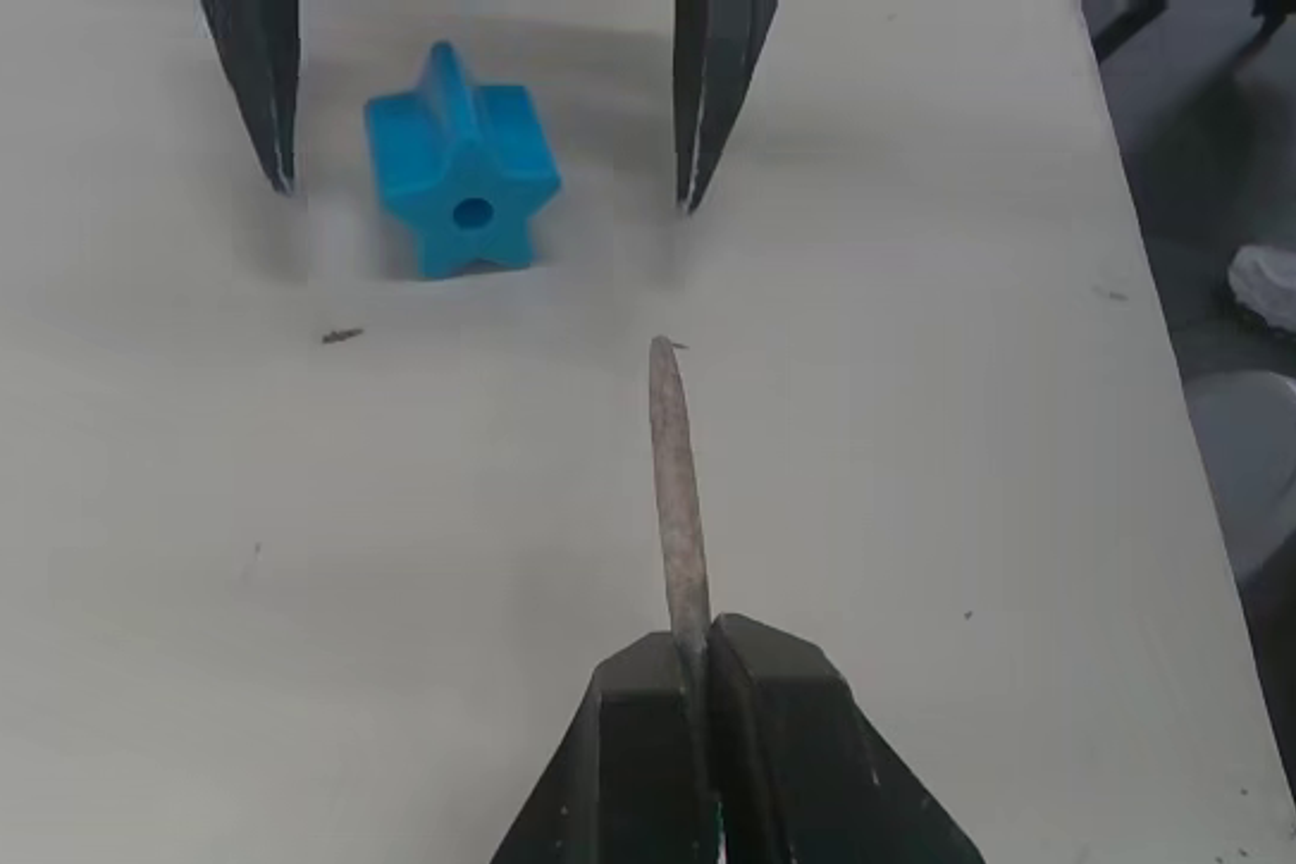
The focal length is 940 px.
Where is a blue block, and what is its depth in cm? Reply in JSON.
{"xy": [461, 156], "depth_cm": 15.6}
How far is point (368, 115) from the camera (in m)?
0.167
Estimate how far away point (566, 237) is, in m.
0.186
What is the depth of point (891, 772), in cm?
7.0
